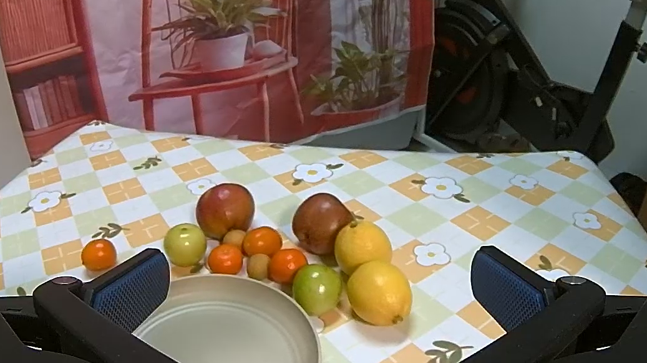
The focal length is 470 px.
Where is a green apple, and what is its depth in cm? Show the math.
Location: (183, 241)
Edge pixels: (163, 245), (206, 245)
Apparent size = 206 - 163 = 43 px
True size ≈ 5.0 cm
Distance = focal length * true size / apparent size = 470 * 5.0 / 43 = 54.7 cm
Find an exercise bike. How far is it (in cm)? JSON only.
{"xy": [488, 79], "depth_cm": 157.3}
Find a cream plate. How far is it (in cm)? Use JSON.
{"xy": [224, 326], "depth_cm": 43.5}
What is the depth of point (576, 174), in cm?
68.4
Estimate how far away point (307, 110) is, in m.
1.481
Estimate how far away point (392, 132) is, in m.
1.709
